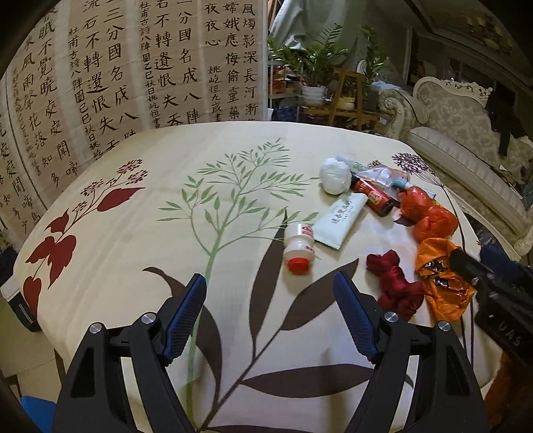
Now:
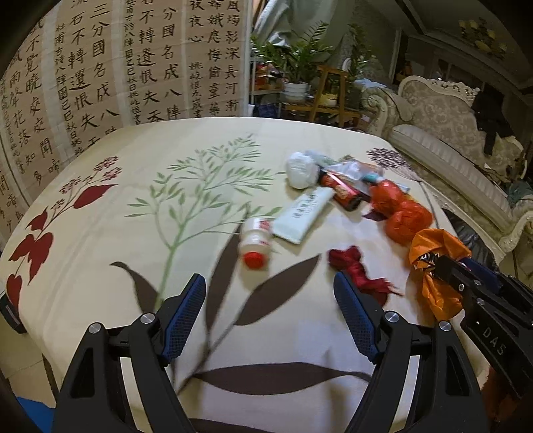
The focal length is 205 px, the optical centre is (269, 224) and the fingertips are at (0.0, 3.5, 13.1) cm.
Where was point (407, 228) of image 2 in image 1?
[433, 233]
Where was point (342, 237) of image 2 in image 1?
[376, 242]
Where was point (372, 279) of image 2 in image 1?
[410, 282]
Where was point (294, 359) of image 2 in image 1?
[337, 361]
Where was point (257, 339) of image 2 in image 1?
[301, 343]
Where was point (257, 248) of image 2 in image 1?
[302, 254]
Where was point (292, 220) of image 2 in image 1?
[331, 225]
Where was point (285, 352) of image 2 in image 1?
[327, 355]
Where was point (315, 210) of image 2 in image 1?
[351, 216]
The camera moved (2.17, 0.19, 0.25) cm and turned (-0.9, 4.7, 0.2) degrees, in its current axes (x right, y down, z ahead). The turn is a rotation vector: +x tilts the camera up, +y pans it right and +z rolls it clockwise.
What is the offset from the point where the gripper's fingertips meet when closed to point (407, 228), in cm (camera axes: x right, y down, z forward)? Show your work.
Match in image 1: (433, 233)
Lens distortion: too large to triangulate
Estimated depth ≈ 17.3 cm
Right of the camera ≈ 14.0 cm
Down from the camera ≈ 0.5 cm
From the fingertips = (right, down, depth) - fingertips = (14.0, 0.5, 17.3) - (0.0, 3.5, 13.1) = (14.0, -3.0, 4.2) cm
Would the fingertips close on that exact spot? no
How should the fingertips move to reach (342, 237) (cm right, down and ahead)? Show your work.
Match in image 1: (376, 242)
Lens distortion: too large to triangulate
Estimated depth ≈ 19.6 cm
Right of the camera ≈ 7.4 cm
Down from the camera ≈ 1.4 cm
From the fingertips = (right, down, depth) - fingertips = (7.4, 1.4, 19.6) - (0.0, 3.5, 13.1) = (7.4, -2.1, 6.5) cm
Would the fingertips close on that exact spot? no
